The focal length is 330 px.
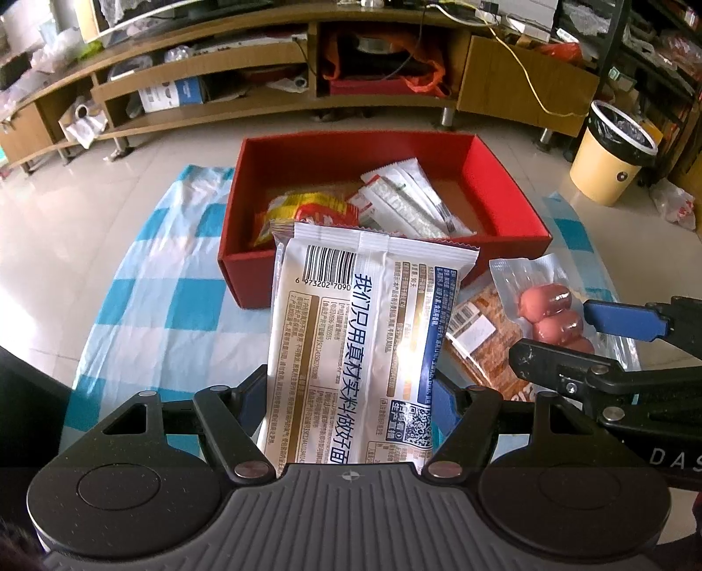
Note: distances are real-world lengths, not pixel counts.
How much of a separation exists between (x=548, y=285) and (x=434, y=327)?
71mm

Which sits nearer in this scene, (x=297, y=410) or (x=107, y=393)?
(x=297, y=410)

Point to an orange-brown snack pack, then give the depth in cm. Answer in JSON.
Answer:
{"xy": [487, 343], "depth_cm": 23.4}

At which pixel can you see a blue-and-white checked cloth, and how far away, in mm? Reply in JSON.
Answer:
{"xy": [167, 308], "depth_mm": 267}

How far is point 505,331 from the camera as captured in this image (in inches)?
9.01

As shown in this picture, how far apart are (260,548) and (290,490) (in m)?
0.015

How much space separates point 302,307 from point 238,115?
0.846 metres

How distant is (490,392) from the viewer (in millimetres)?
97

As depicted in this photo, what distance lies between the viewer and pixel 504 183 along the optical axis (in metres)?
0.301

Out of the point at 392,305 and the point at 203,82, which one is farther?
the point at 203,82

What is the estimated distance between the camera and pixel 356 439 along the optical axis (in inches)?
4.99

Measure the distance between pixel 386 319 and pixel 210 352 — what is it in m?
0.177

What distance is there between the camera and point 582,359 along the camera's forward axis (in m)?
0.094

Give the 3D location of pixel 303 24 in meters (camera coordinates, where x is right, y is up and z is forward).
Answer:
(-0.114, 0.675, 0.604)

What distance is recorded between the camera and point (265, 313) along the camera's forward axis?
26.9cm

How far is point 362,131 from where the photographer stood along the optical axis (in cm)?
32.7

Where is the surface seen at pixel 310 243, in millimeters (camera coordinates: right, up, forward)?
(-16, 22, 139)

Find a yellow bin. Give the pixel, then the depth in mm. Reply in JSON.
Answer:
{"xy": [610, 154], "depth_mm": 629}

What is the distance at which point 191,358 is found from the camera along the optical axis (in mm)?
244

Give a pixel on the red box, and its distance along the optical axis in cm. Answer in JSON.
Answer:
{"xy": [246, 281], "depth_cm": 23.7}

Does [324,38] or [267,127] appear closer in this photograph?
[324,38]

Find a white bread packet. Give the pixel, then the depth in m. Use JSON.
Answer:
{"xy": [356, 334], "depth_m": 0.132}
